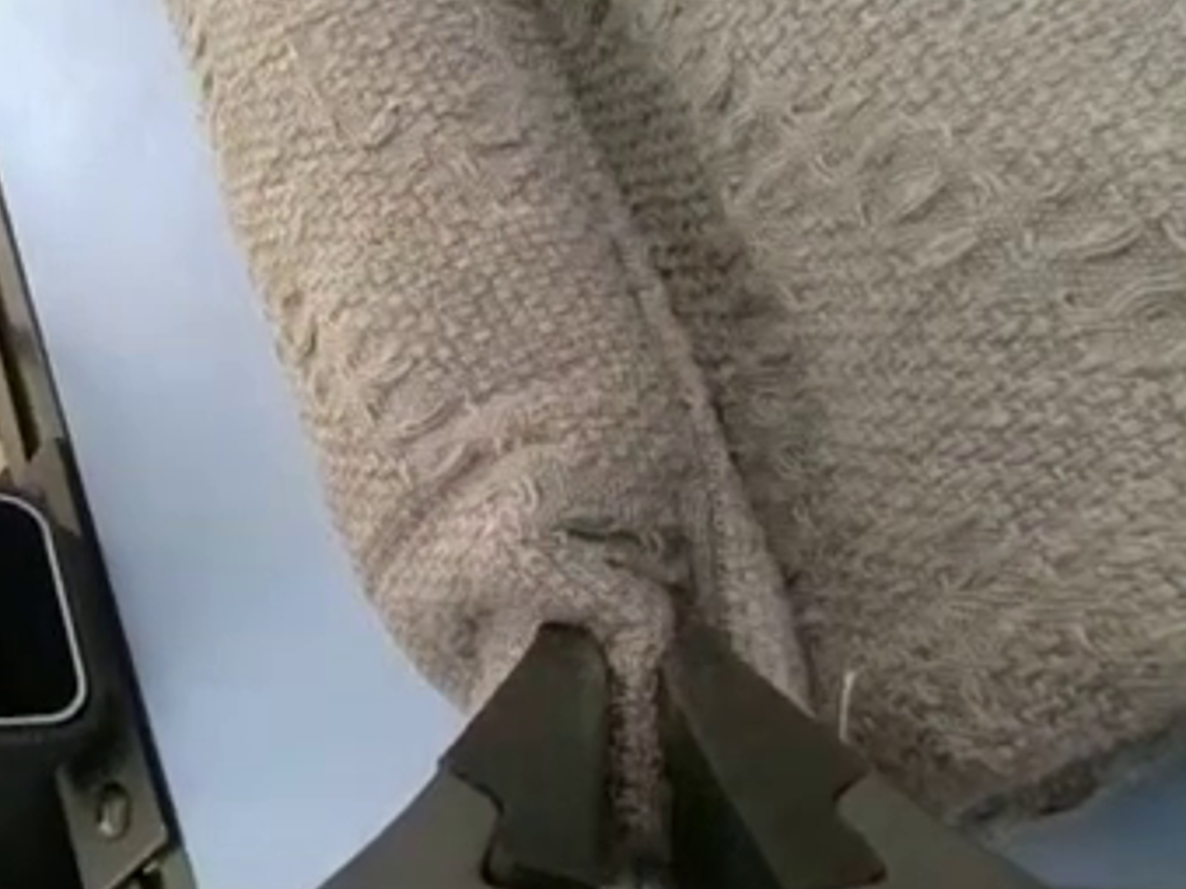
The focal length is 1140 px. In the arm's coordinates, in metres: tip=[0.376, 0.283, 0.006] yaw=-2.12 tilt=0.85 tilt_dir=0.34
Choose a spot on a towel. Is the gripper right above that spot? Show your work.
Towel: at (879, 267)
Where the gripper would land: (730, 670)
Gap right in the picture: about 0.018 m
Gap up in the picture: about 0.043 m
Picture right, in the arm's axes = (cos(yaw), sin(yaw)) = (cos(-2.12), sin(-2.12)) = (-0.522, -0.853)
Picture up, in the arm's axes = (-sin(yaw), cos(yaw)) = (0.853, -0.522)
Move = gap right * picture right + gap up * picture up = 0.018 * (-0.522, -0.853) + 0.043 * (0.853, -0.522) = (0.027, -0.038) m
Target = tip + move = (0.376, 0.283) + (0.027, -0.038) = (0.403, 0.245) m
Distance to move = sqrt(0.027^2 + (-0.038)^2) = 0.047 m
Lined up (within 0.02 m)? 0.047 >= 0.02, so no
